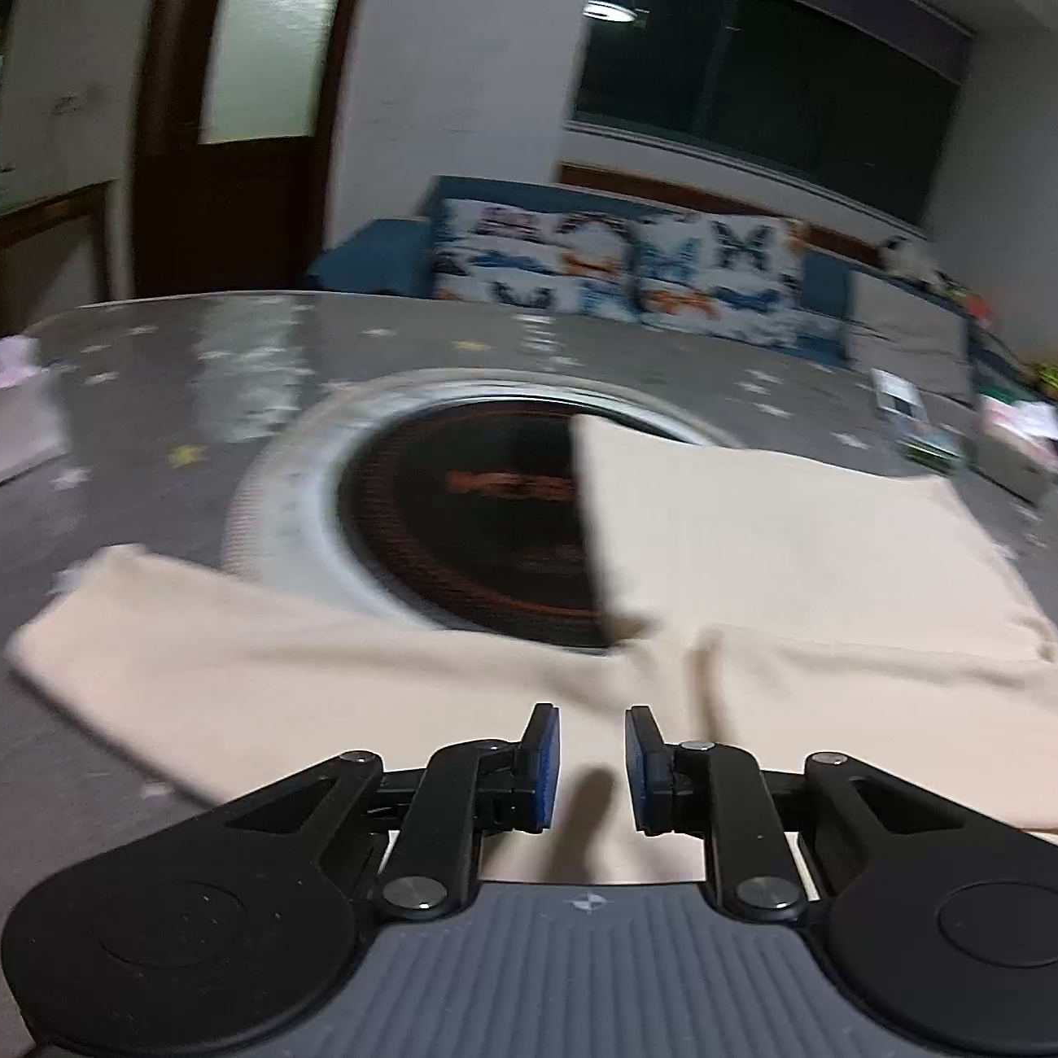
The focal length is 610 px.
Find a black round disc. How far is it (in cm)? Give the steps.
Location: (459, 509)
Edges: (348, 543), (580, 521)
Span in pixels = √((580 - 348)² + (543 - 521)²) = 233 px
Real span ≈ 11.3 cm
Depth = focal length × real span / span in pixels = 610 × 11.3 / 233 = 29.6 cm
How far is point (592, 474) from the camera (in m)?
0.316
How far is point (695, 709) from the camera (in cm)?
20.1
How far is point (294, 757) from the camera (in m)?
0.163
